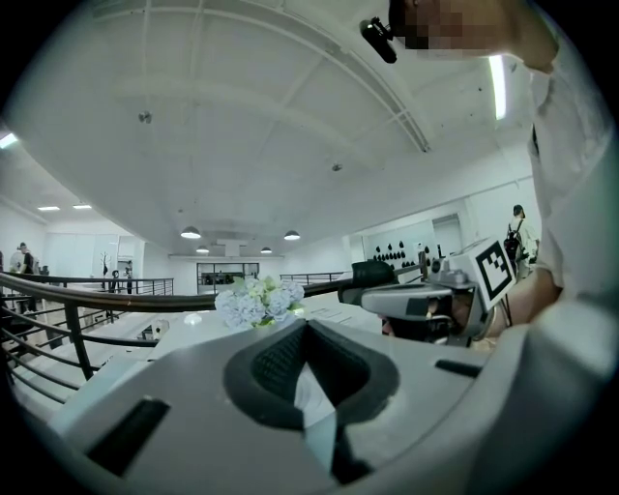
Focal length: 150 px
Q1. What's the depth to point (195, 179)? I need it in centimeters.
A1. 288.0

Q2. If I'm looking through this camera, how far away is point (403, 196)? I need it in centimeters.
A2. 295.8

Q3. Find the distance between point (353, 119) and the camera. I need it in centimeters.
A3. 208.9

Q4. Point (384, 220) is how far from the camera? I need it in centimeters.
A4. 334.7

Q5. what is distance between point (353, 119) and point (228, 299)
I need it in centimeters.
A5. 318.4

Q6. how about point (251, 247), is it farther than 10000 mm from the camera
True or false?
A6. False.

